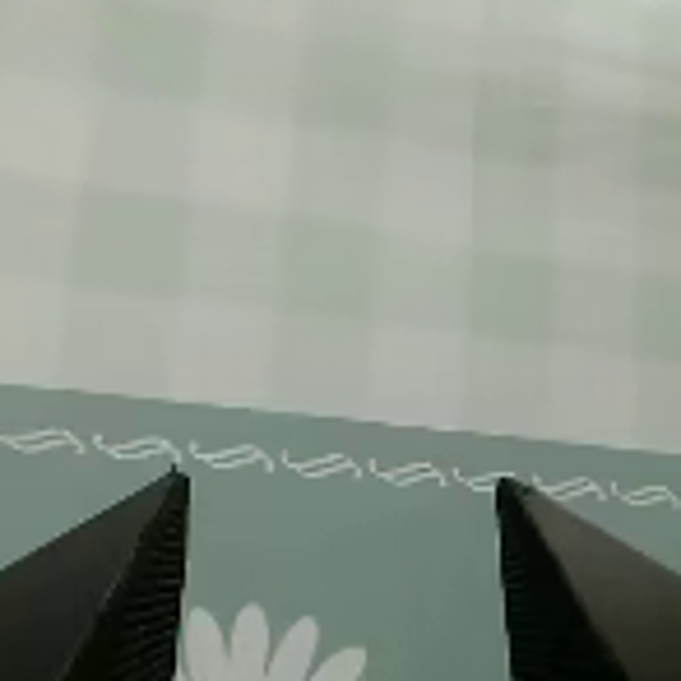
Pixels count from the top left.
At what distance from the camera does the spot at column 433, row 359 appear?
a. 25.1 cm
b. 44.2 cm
b.
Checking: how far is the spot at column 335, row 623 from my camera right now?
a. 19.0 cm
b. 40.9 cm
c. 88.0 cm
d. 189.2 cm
b.
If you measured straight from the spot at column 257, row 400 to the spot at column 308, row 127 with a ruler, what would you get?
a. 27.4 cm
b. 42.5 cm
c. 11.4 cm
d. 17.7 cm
c.
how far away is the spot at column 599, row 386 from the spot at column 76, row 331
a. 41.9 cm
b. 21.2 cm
b.
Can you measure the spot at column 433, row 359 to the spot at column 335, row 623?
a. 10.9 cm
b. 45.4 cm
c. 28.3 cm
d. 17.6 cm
a.
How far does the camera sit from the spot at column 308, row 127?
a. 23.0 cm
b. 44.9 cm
b.
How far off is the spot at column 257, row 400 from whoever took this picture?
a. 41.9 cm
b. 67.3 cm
a.
